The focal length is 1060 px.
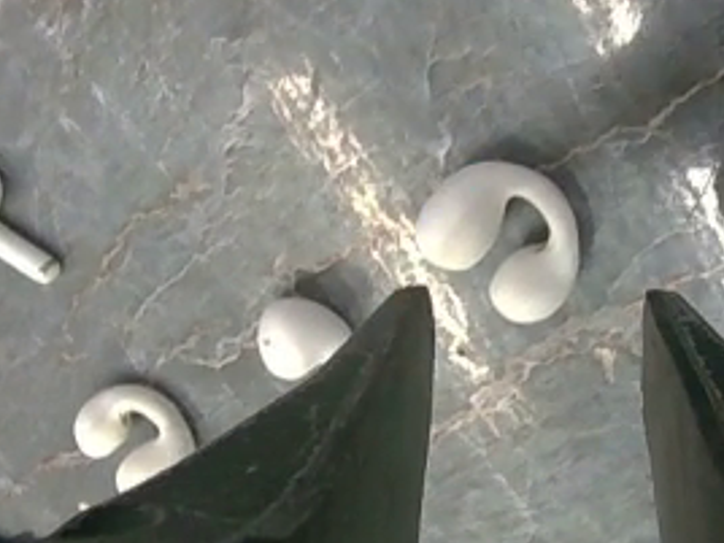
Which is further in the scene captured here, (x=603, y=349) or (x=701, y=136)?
(x=603, y=349)

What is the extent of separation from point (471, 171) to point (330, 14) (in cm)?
3.5

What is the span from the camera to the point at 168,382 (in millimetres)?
244

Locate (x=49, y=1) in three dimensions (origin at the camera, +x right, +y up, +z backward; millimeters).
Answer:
(-57, 50, -204)

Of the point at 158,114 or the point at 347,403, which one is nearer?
the point at 347,403

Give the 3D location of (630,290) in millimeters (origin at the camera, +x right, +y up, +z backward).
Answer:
(45, -3, -172)

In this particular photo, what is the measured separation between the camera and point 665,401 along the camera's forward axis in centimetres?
11.7

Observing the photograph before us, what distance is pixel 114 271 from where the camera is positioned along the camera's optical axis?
234 millimetres

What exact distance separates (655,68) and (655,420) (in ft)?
0.176

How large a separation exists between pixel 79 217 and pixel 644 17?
0.132m

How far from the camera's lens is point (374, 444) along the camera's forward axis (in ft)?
0.331

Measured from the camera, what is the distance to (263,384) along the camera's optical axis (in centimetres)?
22.9

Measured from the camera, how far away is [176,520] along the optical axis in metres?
0.078

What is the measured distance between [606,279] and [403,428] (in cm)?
6.7

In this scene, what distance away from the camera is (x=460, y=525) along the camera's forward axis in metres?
0.222

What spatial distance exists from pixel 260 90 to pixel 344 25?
2.3 centimetres

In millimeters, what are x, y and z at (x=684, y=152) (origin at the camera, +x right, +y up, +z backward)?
(49, 18, -155)

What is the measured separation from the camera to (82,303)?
0.804 feet

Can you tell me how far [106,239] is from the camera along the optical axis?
23.1cm

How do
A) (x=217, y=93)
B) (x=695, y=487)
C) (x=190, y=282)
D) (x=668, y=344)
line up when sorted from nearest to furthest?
(x=695, y=487), (x=668, y=344), (x=217, y=93), (x=190, y=282)

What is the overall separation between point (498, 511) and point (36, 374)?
0.386ft

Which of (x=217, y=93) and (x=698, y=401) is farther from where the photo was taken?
(x=217, y=93)

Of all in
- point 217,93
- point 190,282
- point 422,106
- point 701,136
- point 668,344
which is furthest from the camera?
point 190,282
